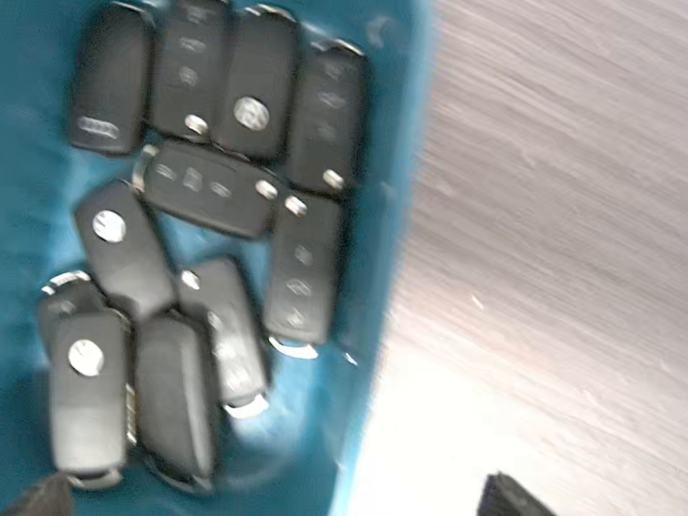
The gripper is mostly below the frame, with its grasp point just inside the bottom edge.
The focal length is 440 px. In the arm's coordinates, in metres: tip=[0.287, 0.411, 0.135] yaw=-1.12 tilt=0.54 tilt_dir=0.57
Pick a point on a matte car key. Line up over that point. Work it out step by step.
Matte car key: at (248, 132)
Where the gripper would land: (309, 378)
Gap right in the image ~ -0.028 m
Gap up in the image ~ 0.106 m
Image right, in the arm's axes = (cos(yaw), sin(yaw)) = (cos(-1.12), sin(-1.12)) = (0.436, -0.900)
Image up, in the arm's axes = (-sin(yaw), cos(yaw)) = (0.900, 0.436)
Move = gap right * image right + gap up * image up = -0.028 * (0.436, -0.900) + 0.106 * (0.900, 0.436) = (0.083, 0.071) m
Goal = tip + move = (0.287, 0.411) + (0.083, 0.071) = (0.370, 0.482) m
Distance to move = sqrt(0.083**2 + 0.071**2) = 0.109 m
Lined up to begin with (within 0.02 m)? 0.109 >= 0.02, so no
